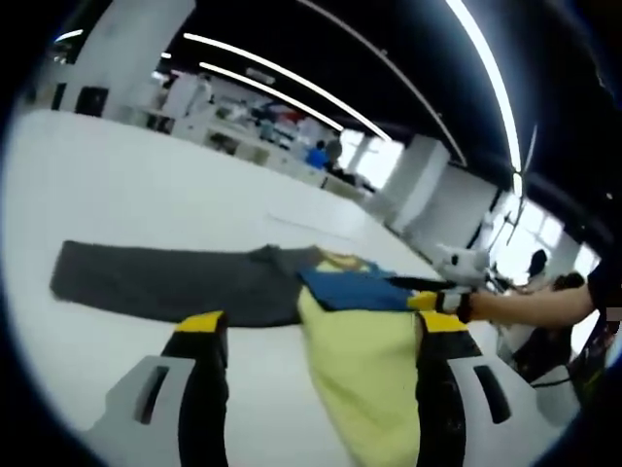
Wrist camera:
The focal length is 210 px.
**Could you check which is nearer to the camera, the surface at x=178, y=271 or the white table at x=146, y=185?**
the surface at x=178, y=271

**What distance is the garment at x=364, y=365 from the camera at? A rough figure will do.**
21 centimetres

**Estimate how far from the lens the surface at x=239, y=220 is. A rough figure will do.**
39 centimetres

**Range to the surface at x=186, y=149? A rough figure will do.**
65 centimetres

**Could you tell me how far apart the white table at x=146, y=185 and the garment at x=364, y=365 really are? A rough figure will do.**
49 centimetres

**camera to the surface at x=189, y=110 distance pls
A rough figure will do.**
156 centimetres

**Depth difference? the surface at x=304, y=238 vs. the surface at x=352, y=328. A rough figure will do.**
21 centimetres

